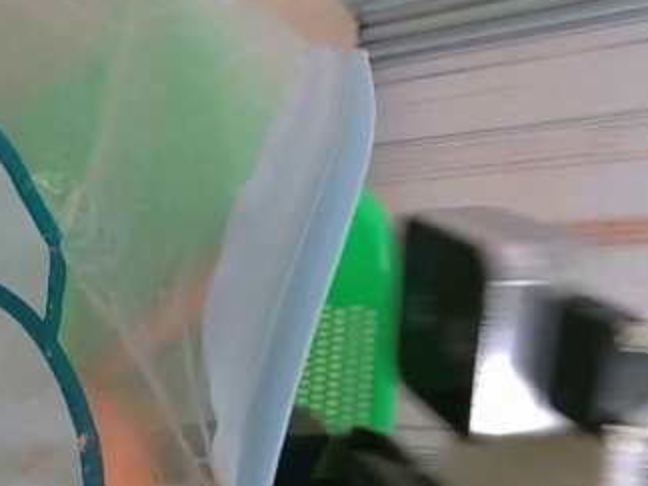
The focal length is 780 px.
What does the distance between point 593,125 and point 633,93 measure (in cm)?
4.6

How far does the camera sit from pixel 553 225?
802 mm

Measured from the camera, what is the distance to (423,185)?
2.839 ft

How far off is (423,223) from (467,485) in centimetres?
6.3

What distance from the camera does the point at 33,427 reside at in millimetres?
303

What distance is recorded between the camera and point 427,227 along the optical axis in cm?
16.8

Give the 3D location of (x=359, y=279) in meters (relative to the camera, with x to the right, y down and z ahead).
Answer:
(0.026, 0.029, 0.623)

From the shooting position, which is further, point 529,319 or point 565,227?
point 565,227

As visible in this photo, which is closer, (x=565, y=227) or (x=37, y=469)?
(x=37, y=469)

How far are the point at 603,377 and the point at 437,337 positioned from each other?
0.111 ft

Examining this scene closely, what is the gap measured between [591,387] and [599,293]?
0.71 inches

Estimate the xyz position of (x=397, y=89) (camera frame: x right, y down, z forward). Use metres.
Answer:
(0.080, -0.171, 0.905)

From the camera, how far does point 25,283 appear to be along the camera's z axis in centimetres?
31.2

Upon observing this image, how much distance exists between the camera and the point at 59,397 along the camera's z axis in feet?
1.025

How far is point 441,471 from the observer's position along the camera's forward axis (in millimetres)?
191

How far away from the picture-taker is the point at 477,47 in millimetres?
879
